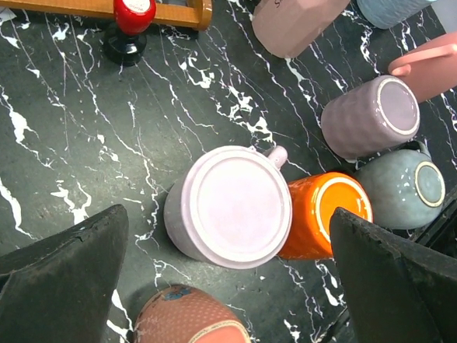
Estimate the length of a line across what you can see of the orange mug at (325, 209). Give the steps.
True span ≈ 7.9 cm
Opposite edges: (325, 173), (325, 257)
Span in pixels = 257 - 173 = 84 px
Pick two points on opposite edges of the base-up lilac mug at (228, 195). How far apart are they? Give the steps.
True span ≈ 9.8 cm
Opposite edges: (228, 145), (228, 267)
Span in pixels = 267 - 145 = 122 px
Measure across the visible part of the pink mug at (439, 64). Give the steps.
True span ≈ 7.5 cm
Opposite edges: (428, 41), (451, 87)
Span in pixels = √((451 - 428)² + (87 - 41)²) = 51 px
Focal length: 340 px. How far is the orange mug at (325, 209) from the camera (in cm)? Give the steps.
Depth = focal length · true span / span in pixels = 340 · 7.9 / 84 = 32.0 cm
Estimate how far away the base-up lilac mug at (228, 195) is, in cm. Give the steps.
Depth = focal length · true span / span in pixels = 340 · 9.8 / 122 = 27.3 cm
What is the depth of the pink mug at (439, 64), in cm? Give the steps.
Depth = focal length · true span / span in pixels = 340 · 7.5 / 51 = 50.0 cm
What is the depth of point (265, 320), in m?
0.353
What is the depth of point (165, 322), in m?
0.249
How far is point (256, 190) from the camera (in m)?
0.285
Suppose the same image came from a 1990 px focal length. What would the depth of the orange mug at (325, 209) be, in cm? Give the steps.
Depth = focal length · true span / span in pixels = 1990 · 7.9 / 84 = 187.2 cm
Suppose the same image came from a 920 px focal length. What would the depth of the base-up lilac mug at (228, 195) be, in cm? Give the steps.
Depth = focal length · true span / span in pixels = 920 · 9.8 / 122 = 73.9 cm
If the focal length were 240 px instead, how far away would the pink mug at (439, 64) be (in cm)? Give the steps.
Depth = focal length · true span / span in pixels = 240 · 7.5 / 51 = 35.3 cm
